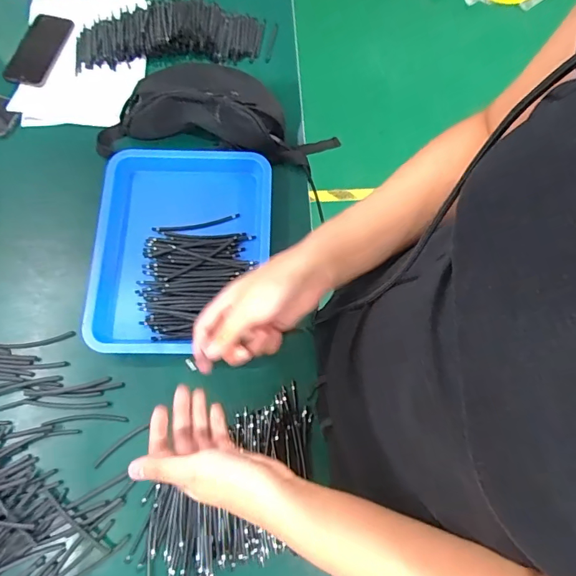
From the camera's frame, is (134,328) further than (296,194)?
No

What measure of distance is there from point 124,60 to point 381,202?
0.637 m

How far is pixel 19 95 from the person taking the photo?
0.750 meters

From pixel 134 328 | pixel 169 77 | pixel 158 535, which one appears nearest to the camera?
pixel 158 535

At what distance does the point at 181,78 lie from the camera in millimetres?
724

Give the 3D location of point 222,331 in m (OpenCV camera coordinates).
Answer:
(-0.061, 0.041, 0.403)

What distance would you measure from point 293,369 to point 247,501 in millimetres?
299

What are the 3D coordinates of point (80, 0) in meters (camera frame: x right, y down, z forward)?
(-0.394, -0.545, 0.817)

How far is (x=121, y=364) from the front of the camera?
2.064 feet

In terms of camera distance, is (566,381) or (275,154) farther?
(275,154)

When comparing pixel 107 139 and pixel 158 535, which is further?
pixel 107 139

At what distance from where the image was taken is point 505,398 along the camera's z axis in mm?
186

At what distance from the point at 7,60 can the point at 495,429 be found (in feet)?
3.216

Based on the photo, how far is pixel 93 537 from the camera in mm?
556

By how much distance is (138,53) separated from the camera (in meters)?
0.780

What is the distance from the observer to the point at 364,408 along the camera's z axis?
0.382 metres

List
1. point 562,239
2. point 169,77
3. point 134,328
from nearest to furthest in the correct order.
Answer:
1. point 562,239
2. point 134,328
3. point 169,77

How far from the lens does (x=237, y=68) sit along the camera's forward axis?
794 mm

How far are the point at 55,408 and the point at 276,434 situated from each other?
0.316m

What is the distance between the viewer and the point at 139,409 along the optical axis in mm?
609

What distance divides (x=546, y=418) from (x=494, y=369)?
31 millimetres

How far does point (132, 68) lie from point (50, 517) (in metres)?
0.733

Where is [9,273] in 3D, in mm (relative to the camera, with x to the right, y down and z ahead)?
(-435, -22, 672)
